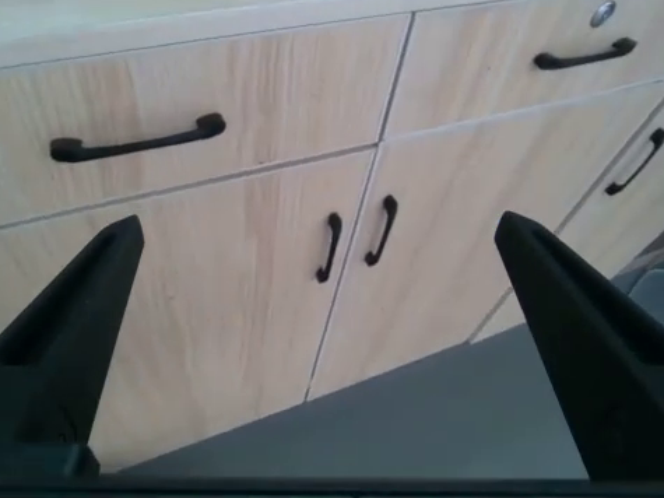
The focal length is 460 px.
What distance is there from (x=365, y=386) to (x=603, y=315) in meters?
1.119

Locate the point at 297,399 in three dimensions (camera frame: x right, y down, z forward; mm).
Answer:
(-86, 362, 1090)

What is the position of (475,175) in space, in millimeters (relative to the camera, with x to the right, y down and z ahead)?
(199, -102, 655)

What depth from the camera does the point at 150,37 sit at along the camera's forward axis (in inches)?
11.11

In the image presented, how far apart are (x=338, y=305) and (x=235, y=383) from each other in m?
0.265

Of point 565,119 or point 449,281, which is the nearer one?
point 565,119

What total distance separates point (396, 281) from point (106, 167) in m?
0.560

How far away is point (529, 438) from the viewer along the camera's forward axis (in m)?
1.133

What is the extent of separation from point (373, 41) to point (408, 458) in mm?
994

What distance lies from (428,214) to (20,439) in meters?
0.641

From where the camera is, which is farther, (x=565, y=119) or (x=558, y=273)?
(x=565, y=119)

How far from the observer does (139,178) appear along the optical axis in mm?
362

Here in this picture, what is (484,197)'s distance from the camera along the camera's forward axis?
72.4 centimetres

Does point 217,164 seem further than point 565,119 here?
No

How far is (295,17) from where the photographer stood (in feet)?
1.063

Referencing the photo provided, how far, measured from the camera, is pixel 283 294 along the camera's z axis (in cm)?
65.0

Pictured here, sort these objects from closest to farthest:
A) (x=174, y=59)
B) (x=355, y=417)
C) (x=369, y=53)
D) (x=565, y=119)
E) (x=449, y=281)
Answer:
(x=174, y=59) → (x=369, y=53) → (x=565, y=119) → (x=449, y=281) → (x=355, y=417)

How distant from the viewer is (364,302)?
80.8cm

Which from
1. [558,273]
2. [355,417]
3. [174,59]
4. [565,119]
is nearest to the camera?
[558,273]

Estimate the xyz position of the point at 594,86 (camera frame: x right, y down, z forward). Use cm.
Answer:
(34.4, -21.5, 62.9)

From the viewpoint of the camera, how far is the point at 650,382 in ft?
0.254

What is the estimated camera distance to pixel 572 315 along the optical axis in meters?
0.097

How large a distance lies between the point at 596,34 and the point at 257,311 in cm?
53.3
